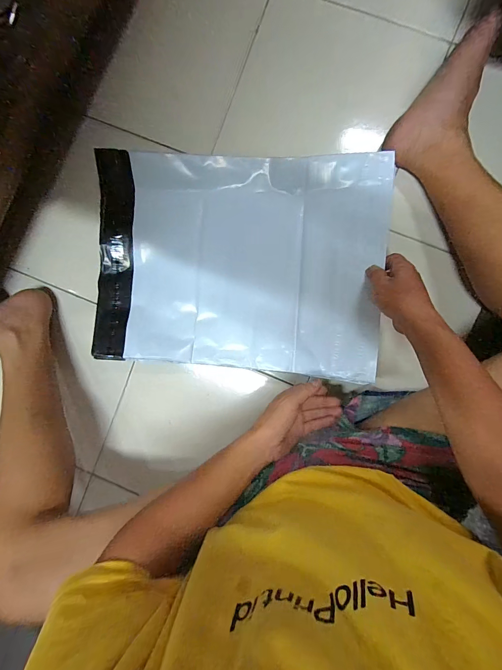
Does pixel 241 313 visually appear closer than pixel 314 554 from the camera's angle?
No

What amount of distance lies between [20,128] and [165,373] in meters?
0.443

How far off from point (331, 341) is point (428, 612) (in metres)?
0.323

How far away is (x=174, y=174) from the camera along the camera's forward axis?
49.8 centimetres

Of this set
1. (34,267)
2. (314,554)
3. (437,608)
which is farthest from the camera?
(34,267)

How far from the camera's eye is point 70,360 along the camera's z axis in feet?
1.852

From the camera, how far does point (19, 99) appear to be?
454mm

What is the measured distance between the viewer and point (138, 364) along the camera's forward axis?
22.32 inches

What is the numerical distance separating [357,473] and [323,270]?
293mm

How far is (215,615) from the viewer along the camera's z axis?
237mm

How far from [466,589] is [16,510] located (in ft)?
1.750

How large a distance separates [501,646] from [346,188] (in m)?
0.500

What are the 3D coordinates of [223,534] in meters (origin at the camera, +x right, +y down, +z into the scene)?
(-0.030, 0.214, 0.330)

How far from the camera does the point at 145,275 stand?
530mm

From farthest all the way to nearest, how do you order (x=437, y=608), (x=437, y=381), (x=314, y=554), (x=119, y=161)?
(x=119, y=161)
(x=437, y=381)
(x=314, y=554)
(x=437, y=608)

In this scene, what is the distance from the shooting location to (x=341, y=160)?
1.536ft

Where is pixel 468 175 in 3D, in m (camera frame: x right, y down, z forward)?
(0.306, -0.224, 0.432)

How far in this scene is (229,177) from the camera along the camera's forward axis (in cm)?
49.9

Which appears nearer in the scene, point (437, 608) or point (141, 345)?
point (437, 608)

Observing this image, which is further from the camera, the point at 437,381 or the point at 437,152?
the point at 437,152

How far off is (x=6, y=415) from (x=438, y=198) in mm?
728

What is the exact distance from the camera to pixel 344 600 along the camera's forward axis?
22.2cm

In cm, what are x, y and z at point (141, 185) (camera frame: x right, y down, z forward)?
(-18.1, -24.6, 50.7)
